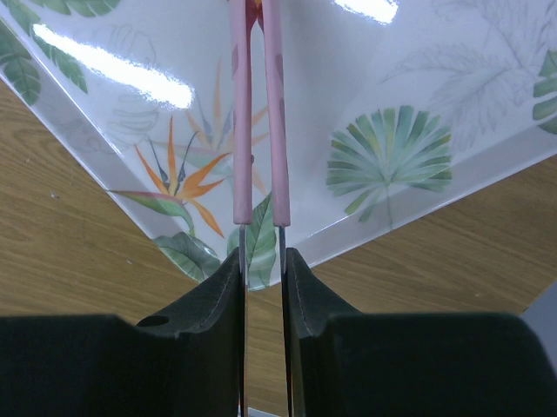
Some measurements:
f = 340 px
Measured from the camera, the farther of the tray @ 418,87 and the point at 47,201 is the point at 47,201.
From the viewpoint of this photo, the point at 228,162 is twenty centimetres away.
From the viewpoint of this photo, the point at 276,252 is twenty-two centimetres away.
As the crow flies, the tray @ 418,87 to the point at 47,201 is twenty-three centimetres.
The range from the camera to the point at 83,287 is twenty-five centimetres.
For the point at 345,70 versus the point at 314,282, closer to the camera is the point at 314,282.
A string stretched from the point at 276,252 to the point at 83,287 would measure fifteen centimetres.
